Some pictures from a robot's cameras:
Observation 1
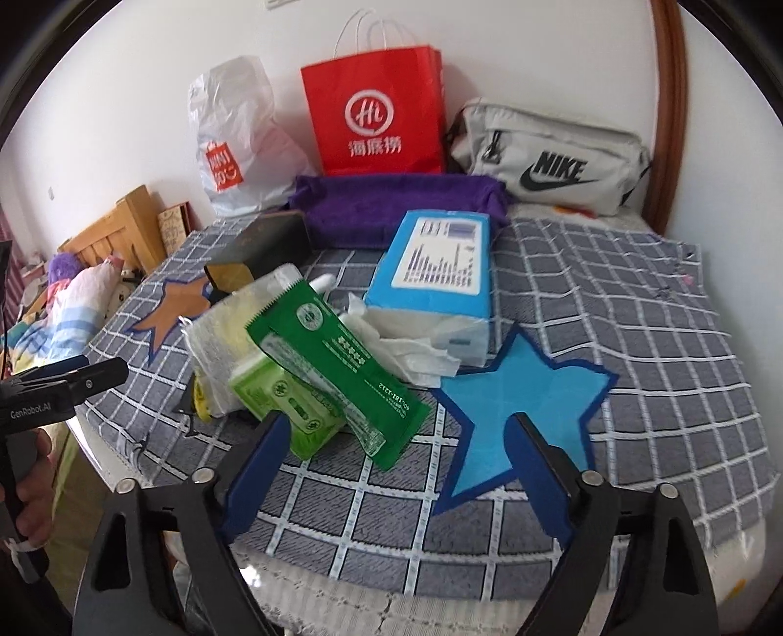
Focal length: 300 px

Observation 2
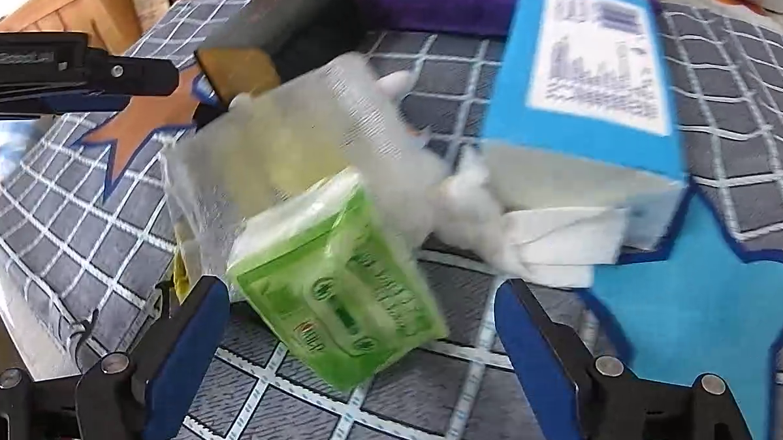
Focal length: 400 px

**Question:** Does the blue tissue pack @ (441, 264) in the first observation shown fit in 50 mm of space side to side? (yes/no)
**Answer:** No

